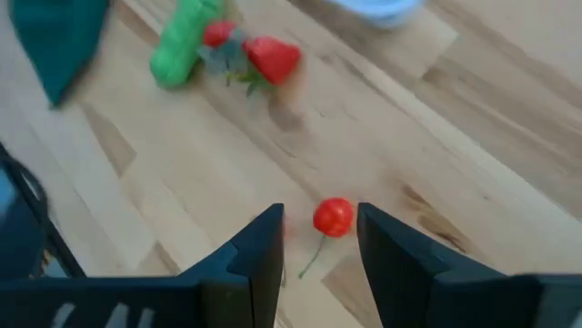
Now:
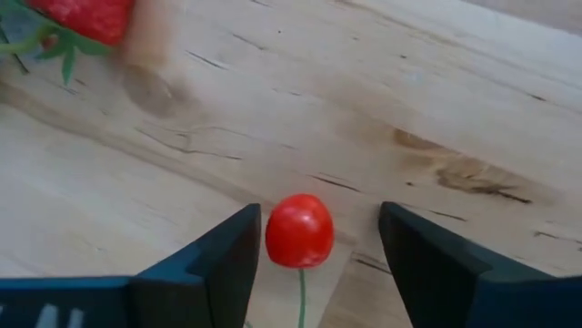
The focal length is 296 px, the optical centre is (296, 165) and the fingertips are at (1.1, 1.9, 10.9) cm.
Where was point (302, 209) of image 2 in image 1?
[339, 205]
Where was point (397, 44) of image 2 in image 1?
[422, 140]
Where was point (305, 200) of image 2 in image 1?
[342, 201]
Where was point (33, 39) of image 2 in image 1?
[239, 70]
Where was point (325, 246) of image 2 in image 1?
[346, 228]
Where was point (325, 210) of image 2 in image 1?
[350, 210]
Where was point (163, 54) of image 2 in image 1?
[296, 98]
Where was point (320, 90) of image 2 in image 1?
[375, 151]
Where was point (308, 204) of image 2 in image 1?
[343, 204]
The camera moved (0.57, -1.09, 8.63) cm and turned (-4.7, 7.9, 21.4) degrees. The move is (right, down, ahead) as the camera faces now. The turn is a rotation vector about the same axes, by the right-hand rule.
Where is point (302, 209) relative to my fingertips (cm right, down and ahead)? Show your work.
Match in image 1: (339, 205)
Lens distortion: small
Corrected for the turn = (339, 205) rotated by (4.7, -7.9, -21.4) degrees = (306, 170)
Disparity in y = 170 − 209 = -39 px
Pixels from centre = 170 − 165 = 5 px
Depth = (focal length × move down − pixels from centre × move ahead) ÷ disparity = (296 × (-1.09) − 5 × 8.63) ÷ (-39) = (-322.64 − 43.15) ÷ (-39) = -365.79 ÷ (-39) = 9.4 cm
Right of the camera = (x − centre x) × depth ÷ focal length = (302 − 296) × 9.4 ÷ 296 = 0.2 cm
Down from the camera = (y − centre y) × depth ÷ focal length = (209 − 165) × 9.4 ÷ 296 = 1.4 cm
From the fingertips = (right, down, depth) − fingertips = (0.2, 1.4, 9.4) − (1.1, 1.9, 10.9) = (-0.9, -0.5, -1.5) cm
Would the fingertips close on that exact spot? yes
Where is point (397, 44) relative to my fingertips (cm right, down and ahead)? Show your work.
Match in image 1: (422, 140)
Lens distortion: small
Corrected for the turn = (422, 140) rotated by (4.7, -7.9, -21.4) degrees = (357, 82)
Disparity in x = 357 − 397 = -40 px
Pixels from centre = 357 − 296 = 61 px
Depth = (focal length × move right − pixels from centre × move ahead) ÷ disparity = (296 × 0.57 − 61 × 8.63) ÷ (-40) = (168.72 − 526.43) ÷ (-40) = -357.71 ÷ (-40) = 8.9 cm
Right of the camera = (x − centre x) × depth ÷ focal length = (397 − 296) × 8.9 ÷ 296 = 3.0 cm
Down from the camera = (y − centre y) × depth ÷ focal length = (44 − 165) × 8.9 ÷ 296 = -3.6 cm
From the fingertips = (right, down, depth) − fingertips = (3.0, -3.6, 8.9) − (1.1, 1.9, 10.9) = (1.9, -5.5, -2.0) cm
Would the fingertips close on that exact spot? no
